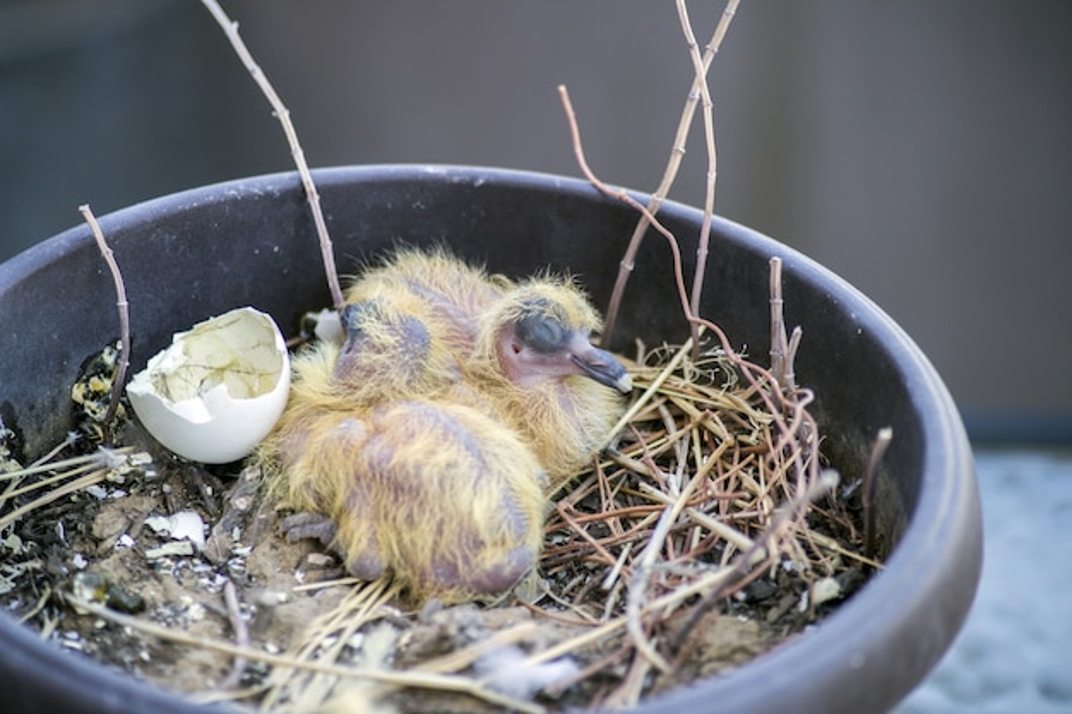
the point at (266, 338) depth estimate (inches) = 14.2
the broken eggshell seen at (214, 387) z-depth (inches) = 13.8
the bare stem seen at (624, 199) depth (from camera) (inches) = 14.6
the point at (565, 428) z distance from camera (inches) = 14.1
